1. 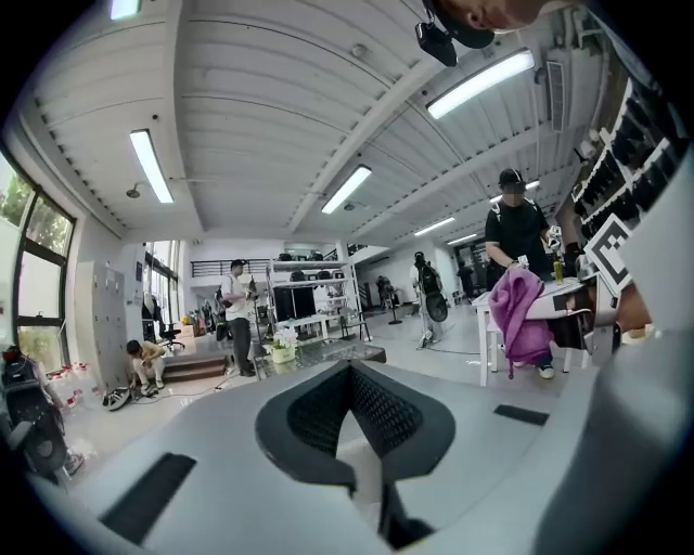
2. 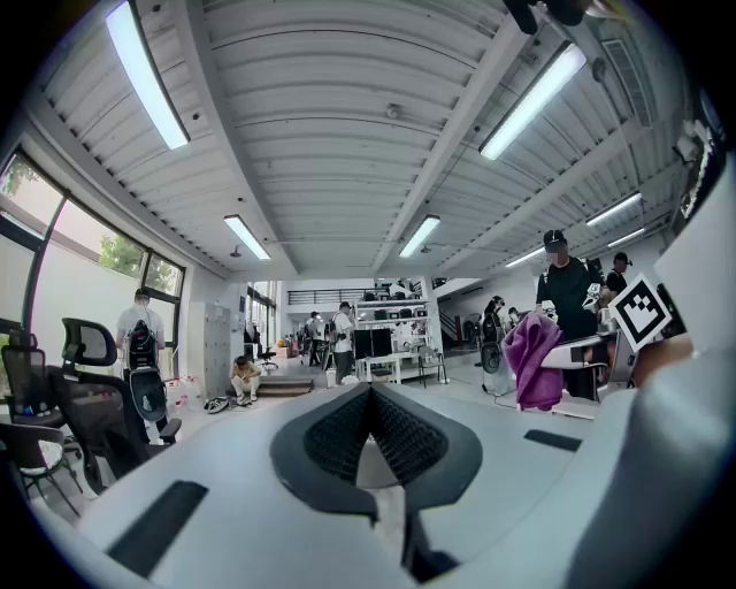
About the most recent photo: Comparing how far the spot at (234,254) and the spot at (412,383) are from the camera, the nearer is the spot at (234,254).
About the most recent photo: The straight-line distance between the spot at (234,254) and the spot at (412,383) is 4.23 m.
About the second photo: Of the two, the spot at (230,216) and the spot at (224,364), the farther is the spot at (224,364).
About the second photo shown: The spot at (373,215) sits 2.57 m from the camera.
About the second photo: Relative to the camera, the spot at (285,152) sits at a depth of 1.35 m.
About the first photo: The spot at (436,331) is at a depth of 2.50 m.
